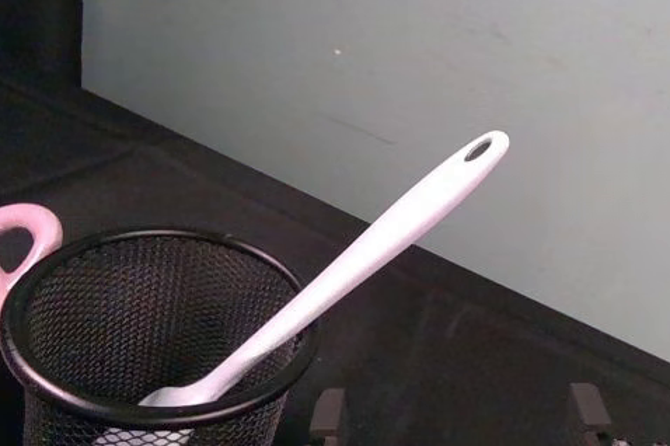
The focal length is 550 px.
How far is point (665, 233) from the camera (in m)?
0.68
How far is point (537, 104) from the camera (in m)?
0.67
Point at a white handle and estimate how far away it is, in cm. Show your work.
Position in the image: (443, 188)
Edges: (208, 391), (506, 135)
Size in pixels = √((506 − 208)² + (391 − 135)²) = 393 px
True size ≈ 12.7 cm
Depth = focal length × true size / size in pixels = 550 × 12.7 / 393 = 17.8 cm
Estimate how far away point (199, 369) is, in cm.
21.8
